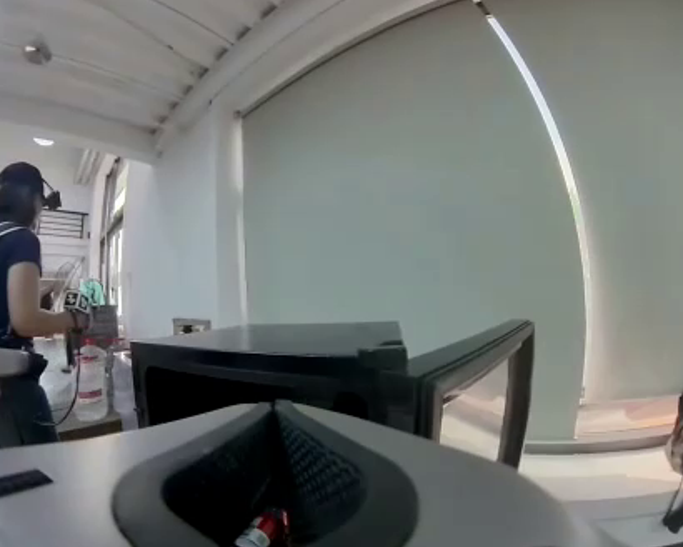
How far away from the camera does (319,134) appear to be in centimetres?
134.8

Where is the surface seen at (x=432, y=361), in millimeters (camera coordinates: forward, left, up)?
(180, -67, -62)

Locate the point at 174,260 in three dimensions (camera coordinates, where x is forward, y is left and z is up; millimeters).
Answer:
(1730, 1330, 109)

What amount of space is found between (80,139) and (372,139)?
8.185ft

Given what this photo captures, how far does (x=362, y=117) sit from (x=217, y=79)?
119.5 centimetres

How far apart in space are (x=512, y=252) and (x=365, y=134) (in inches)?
33.66

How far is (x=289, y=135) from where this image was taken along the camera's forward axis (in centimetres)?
145.3

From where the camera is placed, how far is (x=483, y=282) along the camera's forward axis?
0.969m

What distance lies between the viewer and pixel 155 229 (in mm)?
1949

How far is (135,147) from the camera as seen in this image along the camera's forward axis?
182.8 centimetres

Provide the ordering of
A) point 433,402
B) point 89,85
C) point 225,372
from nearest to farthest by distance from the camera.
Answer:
point 433,402, point 225,372, point 89,85

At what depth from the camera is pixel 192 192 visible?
163.3cm

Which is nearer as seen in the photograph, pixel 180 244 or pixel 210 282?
pixel 210 282

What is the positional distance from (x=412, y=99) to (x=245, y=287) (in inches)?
57.15

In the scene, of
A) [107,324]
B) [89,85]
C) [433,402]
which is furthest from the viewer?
[107,324]

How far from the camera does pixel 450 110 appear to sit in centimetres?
101.6

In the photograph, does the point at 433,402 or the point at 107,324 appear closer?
the point at 433,402

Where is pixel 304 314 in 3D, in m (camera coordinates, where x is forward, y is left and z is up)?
(1.369, 0.202, -0.226)

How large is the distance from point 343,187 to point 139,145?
7.379 ft

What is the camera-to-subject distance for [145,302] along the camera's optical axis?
2.049 meters

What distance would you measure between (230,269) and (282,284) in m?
0.386

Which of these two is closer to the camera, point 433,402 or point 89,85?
point 433,402

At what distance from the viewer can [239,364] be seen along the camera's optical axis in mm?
246
